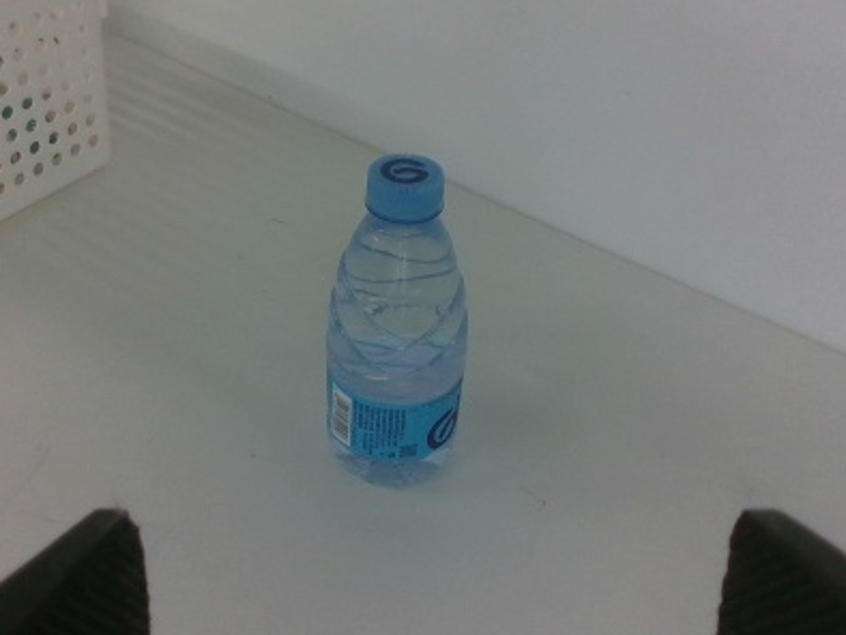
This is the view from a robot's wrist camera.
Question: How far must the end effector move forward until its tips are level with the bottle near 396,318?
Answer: Roughly 11 inches ahead of the tips.

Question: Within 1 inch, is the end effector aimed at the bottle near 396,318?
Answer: nope

